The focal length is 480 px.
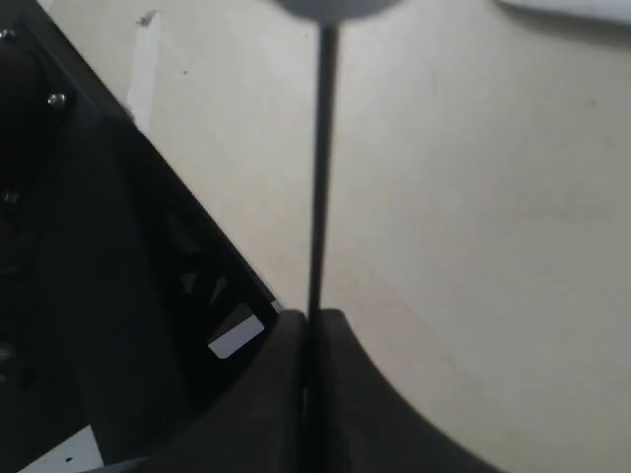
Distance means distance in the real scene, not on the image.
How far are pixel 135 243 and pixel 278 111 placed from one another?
11.3 centimetres

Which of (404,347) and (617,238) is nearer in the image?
(617,238)

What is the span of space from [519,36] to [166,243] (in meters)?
0.191

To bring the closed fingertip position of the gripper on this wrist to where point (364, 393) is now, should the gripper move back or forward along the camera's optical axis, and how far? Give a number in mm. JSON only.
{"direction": "back", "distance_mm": 40}

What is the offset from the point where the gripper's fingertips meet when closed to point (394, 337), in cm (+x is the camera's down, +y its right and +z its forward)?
(1.5, 3.1, 6.4)

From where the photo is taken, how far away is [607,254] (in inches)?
5.89

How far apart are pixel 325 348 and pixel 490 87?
0.388 feet

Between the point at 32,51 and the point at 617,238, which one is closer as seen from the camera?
the point at 617,238

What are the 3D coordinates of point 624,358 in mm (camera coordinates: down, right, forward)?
(43, 92, 146)

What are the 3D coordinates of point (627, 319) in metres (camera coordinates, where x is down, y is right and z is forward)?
(0.031, 0.093, 0.146)

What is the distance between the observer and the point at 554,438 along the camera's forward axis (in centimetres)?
15.5

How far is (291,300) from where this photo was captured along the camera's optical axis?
0.690 ft

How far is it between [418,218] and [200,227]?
0.114 meters

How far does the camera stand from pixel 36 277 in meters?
0.304

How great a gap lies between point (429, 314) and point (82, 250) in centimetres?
20.4

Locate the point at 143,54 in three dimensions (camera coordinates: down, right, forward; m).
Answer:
(-0.088, -0.094, 0.269)

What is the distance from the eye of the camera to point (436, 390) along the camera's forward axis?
175 mm

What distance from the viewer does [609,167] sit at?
0.150 meters

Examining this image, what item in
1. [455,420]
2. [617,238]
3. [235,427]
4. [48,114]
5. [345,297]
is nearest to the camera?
[235,427]

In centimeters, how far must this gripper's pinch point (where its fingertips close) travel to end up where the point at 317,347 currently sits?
2.3

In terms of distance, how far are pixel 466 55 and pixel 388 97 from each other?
0.032m

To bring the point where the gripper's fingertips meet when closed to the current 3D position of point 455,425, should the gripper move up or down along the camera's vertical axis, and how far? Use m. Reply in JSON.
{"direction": "down", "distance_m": 0.042}

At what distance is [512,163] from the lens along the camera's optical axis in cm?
16.5

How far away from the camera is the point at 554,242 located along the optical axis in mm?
157

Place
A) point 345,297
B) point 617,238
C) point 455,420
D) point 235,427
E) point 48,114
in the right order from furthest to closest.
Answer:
1. point 48,114
2. point 345,297
3. point 455,420
4. point 617,238
5. point 235,427

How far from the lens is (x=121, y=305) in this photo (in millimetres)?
281

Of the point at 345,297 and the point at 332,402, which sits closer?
the point at 332,402
